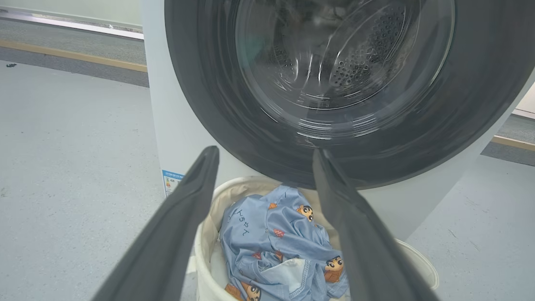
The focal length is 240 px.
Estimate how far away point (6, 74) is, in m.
1.140
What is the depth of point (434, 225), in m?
0.724
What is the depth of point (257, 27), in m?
0.363
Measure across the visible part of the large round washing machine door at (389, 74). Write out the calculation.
True size ≈ 47.4 cm
Edges: (176, 74), (524, 74)
Size in the image = 524 − 176 = 348 px
